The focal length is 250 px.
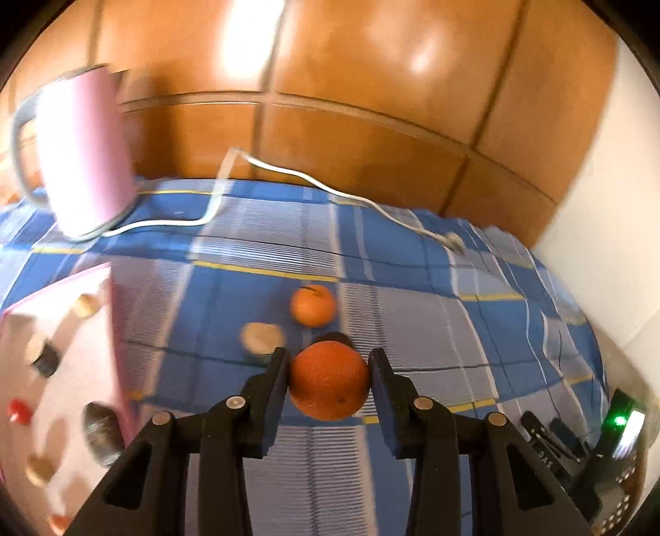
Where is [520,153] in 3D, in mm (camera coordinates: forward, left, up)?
(363, -407, 283)

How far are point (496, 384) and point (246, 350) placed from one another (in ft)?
0.894

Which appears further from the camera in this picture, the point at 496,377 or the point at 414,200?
the point at 414,200

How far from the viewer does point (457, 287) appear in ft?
1.063

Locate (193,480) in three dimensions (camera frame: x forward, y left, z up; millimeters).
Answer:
(117, 92, -132)

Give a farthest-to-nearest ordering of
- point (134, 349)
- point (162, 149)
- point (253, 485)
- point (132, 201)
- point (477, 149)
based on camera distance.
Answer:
point (477, 149) → point (162, 149) → point (132, 201) → point (134, 349) → point (253, 485)

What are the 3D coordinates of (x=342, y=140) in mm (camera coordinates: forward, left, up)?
(369, -24, 242)

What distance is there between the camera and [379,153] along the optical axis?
38.8 cm

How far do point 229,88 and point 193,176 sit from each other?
17.3 cm

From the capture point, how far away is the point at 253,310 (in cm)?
23.1

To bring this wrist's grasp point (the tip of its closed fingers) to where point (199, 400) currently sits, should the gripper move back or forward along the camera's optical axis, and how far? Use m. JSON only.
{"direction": "forward", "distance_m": 0.030}

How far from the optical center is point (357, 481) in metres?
0.146

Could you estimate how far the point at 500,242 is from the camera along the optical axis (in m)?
0.479

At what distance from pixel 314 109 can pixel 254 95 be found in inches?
3.94

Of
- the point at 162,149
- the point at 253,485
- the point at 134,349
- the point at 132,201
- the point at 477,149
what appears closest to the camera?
the point at 253,485

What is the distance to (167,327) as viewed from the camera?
0.192 metres

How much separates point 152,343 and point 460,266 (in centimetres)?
38.2

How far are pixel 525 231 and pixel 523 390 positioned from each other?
49.3 centimetres

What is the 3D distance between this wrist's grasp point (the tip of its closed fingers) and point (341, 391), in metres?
0.035

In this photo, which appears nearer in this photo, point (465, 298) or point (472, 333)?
point (472, 333)

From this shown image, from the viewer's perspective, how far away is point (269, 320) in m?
0.229

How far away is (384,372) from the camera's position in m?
0.094

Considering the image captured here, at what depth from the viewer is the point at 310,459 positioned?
153 mm

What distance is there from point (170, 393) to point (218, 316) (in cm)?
8.5

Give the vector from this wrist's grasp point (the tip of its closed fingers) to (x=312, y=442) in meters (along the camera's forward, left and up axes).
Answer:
(0.032, 0.011, -0.080)

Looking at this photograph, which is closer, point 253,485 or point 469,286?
point 253,485

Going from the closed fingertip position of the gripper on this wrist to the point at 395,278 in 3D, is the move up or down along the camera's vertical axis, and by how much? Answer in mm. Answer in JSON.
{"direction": "up", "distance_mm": 45}
